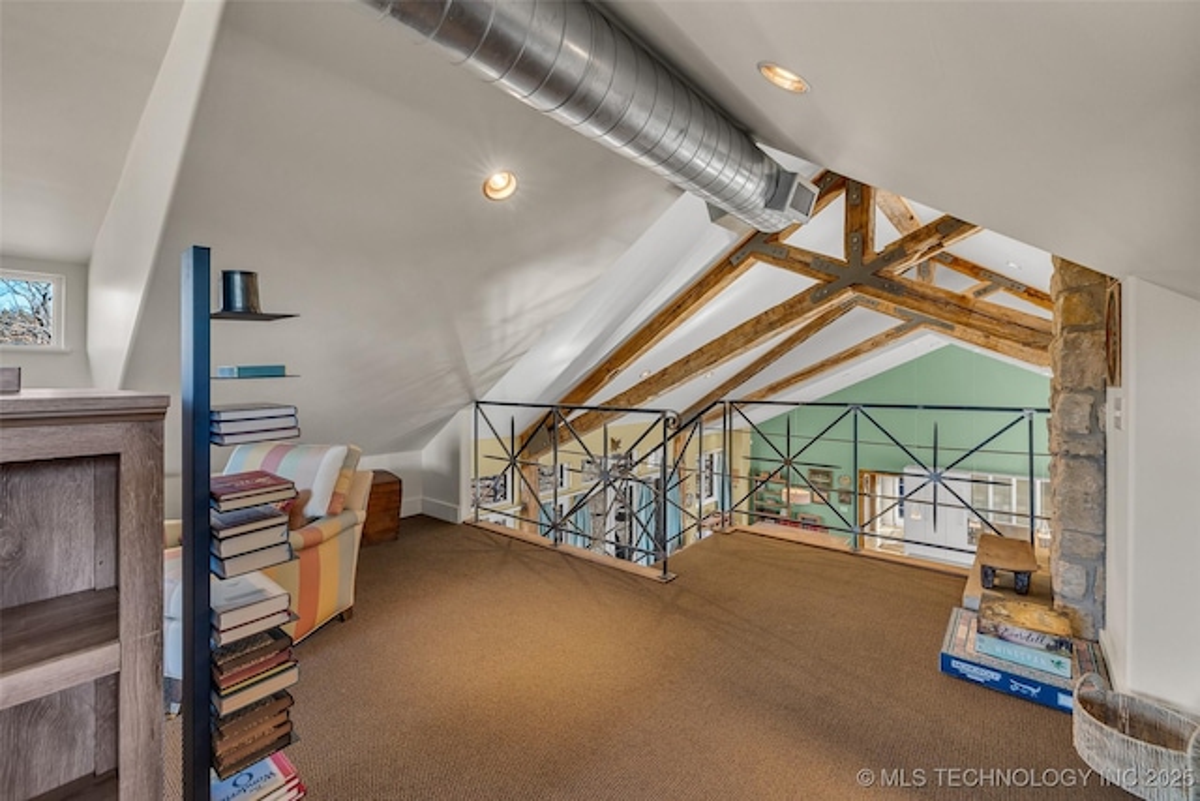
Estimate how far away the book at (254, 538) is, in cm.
143.1
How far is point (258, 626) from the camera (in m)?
1.451
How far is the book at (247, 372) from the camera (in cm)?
149.5
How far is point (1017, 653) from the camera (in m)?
2.250
